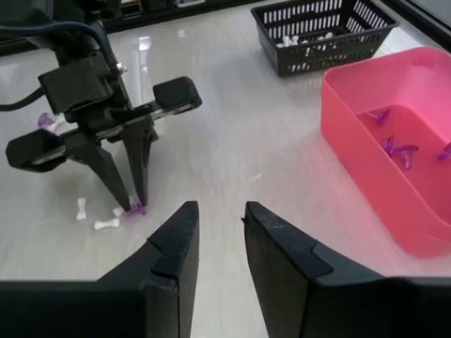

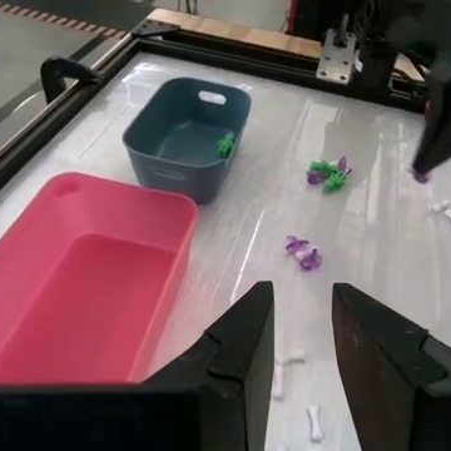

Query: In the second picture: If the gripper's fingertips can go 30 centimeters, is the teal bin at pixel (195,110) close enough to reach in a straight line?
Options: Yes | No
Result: No
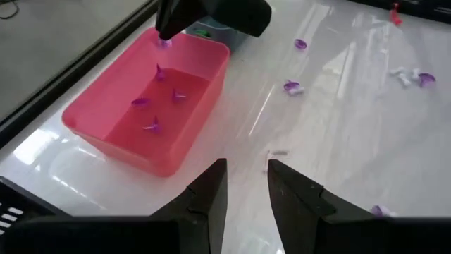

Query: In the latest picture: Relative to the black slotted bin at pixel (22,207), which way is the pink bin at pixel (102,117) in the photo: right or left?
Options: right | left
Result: right
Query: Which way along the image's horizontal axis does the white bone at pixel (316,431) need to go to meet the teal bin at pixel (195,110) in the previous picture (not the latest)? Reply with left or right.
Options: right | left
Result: left
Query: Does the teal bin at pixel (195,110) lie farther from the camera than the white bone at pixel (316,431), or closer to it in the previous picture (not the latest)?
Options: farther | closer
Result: farther
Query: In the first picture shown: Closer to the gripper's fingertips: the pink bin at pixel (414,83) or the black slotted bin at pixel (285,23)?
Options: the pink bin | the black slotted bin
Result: the pink bin
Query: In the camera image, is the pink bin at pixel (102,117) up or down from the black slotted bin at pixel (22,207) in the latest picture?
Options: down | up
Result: up
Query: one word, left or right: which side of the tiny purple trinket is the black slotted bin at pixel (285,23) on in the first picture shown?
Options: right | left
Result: left
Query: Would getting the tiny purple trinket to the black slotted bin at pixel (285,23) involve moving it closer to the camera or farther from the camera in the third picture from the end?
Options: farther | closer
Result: farther
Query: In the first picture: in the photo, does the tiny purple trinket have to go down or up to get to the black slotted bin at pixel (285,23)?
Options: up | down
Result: up
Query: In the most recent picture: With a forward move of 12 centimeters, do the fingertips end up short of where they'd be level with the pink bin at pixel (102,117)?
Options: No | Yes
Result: Yes
